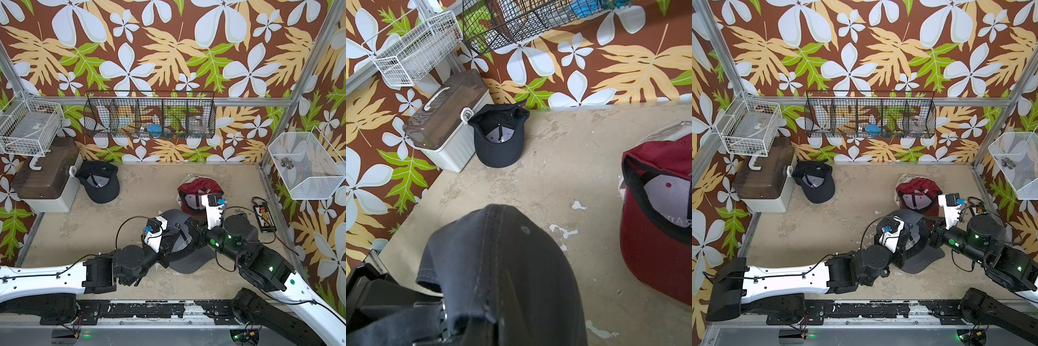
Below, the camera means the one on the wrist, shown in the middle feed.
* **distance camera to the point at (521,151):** 63.6 cm.
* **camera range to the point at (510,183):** 58.9 cm.
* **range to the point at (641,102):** 62.1 cm.
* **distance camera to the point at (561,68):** 64.6 cm.
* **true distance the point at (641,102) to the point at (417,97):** 75.5 cm.
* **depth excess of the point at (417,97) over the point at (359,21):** 18.5 cm.
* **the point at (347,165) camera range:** 54.9 cm.
